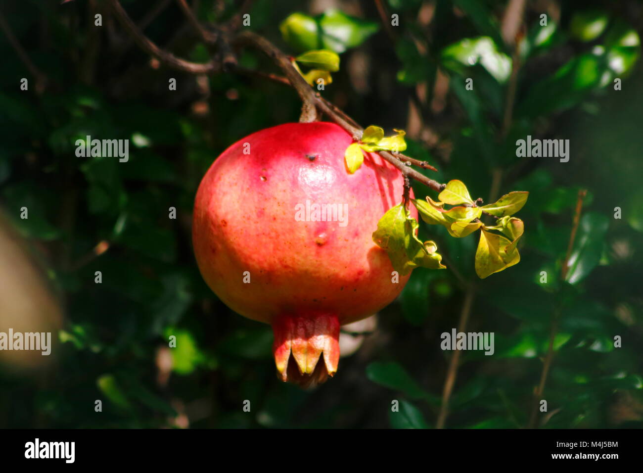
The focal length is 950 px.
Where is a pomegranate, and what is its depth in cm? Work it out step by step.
Pixel: (296, 239)
Edges: (279, 125), (319, 382)
Size in pixels = √((319 − 279)² + (382 − 125)²) = 260 px
Actual size ≈ 10.1 cm
Depth = focal length × actual size ÷ size in pixels = 950 × 10.1 ÷ 260 = 36.9 cm
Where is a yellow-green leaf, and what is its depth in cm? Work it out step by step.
Pixel: (404, 242)
Edges: (383, 216), (433, 268)
Size in pixels = √((433 − 383)² + (268 − 216)²) = 72 px
Actual size ≈ 2.7 cm
Depth = focal length × actual size ÷ size in pixels = 950 × 2.7 ÷ 72 = 35.6 cm
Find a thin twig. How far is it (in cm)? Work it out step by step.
Pixel: (556, 316)
Edges: (533, 427), (583, 189)
Size in pixels = √((583 − 533)² + (427 − 189)²) = 243 px
Actual size ≈ 12.3 cm
Depth = focal length × actual size ÷ size in pixels = 950 × 12.3 ÷ 243 = 48.1 cm
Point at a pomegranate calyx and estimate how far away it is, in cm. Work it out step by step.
Pixel: (306, 347)
Edges: (301, 385), (311, 312)
Size in pixels = √((311 − 301)² + (385 − 312)²) = 74 px
Actual size ≈ 3.0 cm
Depth = focal length × actual size ÷ size in pixels = 950 × 3.0 ÷ 74 = 38.5 cm
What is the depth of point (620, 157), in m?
0.590
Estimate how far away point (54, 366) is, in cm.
53.9
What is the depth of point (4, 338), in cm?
52.4
